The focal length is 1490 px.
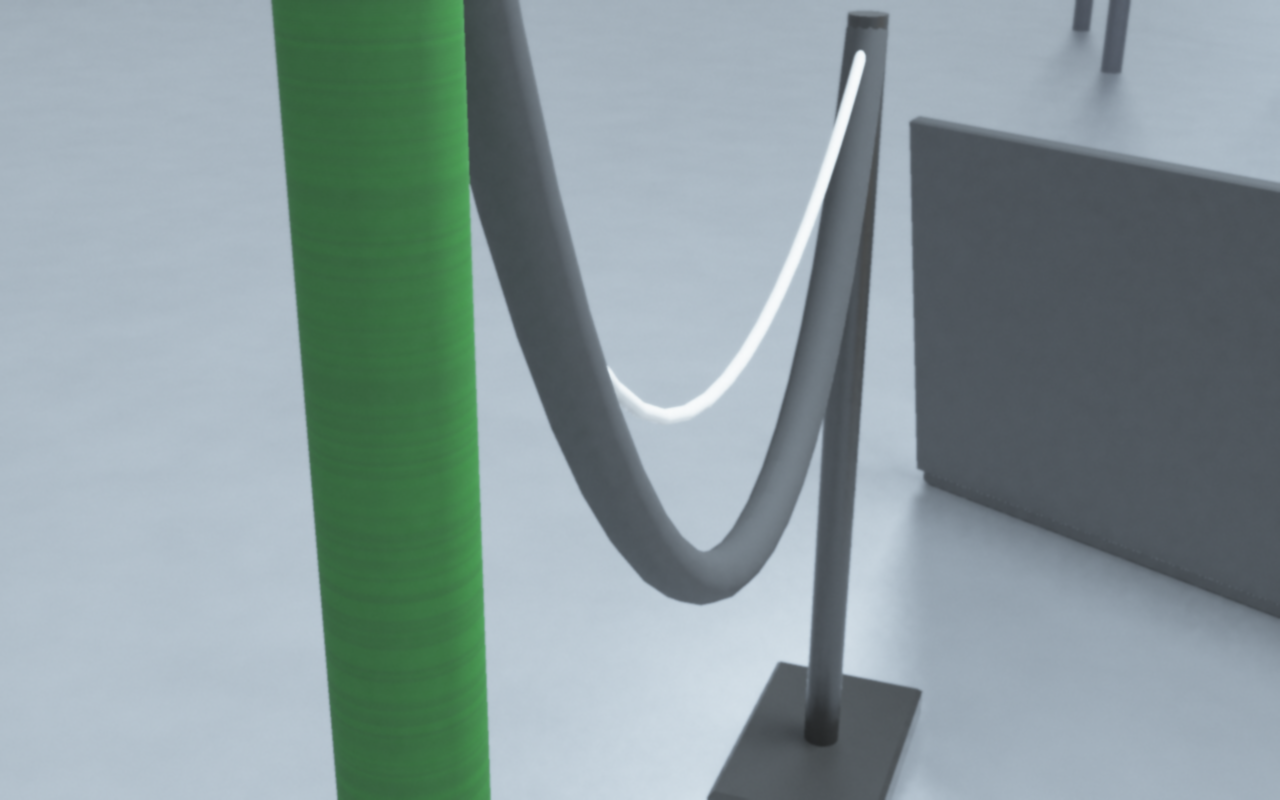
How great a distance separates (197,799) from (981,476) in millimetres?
422

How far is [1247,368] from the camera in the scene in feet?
2.10

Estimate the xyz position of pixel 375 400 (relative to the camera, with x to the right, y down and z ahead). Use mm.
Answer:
(-34, 0, 193)

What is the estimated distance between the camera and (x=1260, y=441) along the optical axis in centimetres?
64.9

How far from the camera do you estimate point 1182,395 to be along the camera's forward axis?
2.191 feet

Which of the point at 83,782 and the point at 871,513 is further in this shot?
the point at 871,513

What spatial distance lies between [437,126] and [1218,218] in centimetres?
51.2

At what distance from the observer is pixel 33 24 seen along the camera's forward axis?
2311 millimetres

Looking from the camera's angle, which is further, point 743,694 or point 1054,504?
point 1054,504

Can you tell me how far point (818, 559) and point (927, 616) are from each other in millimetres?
165

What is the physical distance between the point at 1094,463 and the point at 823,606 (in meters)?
0.24

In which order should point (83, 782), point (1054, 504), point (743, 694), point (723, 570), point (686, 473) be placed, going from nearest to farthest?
point (723, 570) < point (83, 782) < point (743, 694) < point (1054, 504) < point (686, 473)

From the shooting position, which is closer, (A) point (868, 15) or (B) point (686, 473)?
(A) point (868, 15)

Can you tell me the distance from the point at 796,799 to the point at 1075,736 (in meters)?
0.13

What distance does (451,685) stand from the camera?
0.21m

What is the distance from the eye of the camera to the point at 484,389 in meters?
0.93

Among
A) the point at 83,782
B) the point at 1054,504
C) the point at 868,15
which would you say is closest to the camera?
the point at 868,15

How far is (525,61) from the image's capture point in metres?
0.22

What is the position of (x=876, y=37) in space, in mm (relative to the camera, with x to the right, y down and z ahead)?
(73, -112, 462)

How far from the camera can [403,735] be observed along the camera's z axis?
21.3 cm

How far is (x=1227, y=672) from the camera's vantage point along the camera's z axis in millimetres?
640

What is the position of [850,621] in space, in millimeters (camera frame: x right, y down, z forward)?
(95, 100, 676)

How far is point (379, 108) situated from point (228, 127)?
5.038ft
